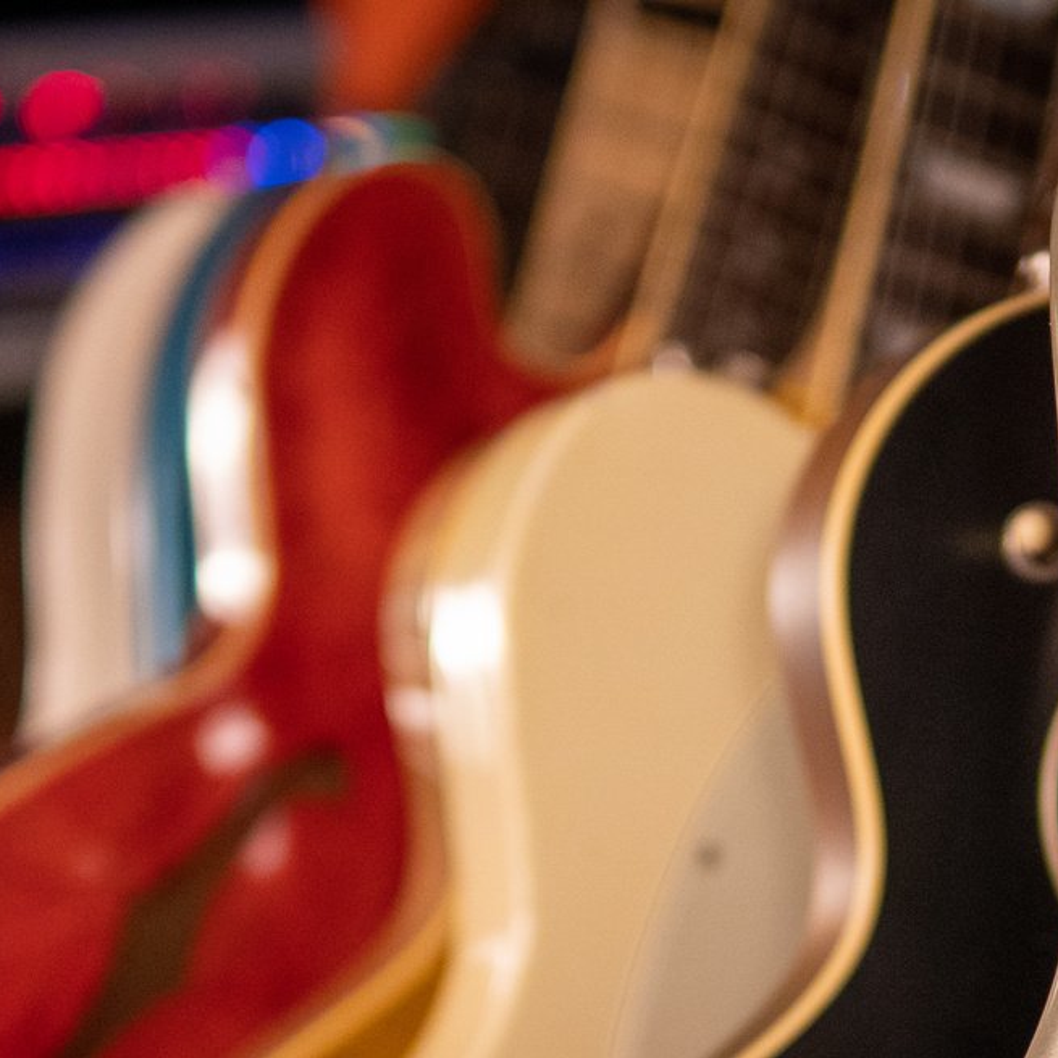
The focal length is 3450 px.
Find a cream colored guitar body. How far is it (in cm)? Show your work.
Position in the image: (102, 469)
Opposite edges: (55, 730), (149, 207)
Apparent size = √((149 − 55)² + (730 − 207)²) = 531 px
Real size ≈ 17.0 cm
Distance = focal length × real size ÷ apparent size = 3450 × 17.0 ÷ 531 = 110.5 cm
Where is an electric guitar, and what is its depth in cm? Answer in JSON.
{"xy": [94, 955], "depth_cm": 95.5}
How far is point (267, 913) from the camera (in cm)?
96.8
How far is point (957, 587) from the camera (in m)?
0.736
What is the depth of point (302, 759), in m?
0.969
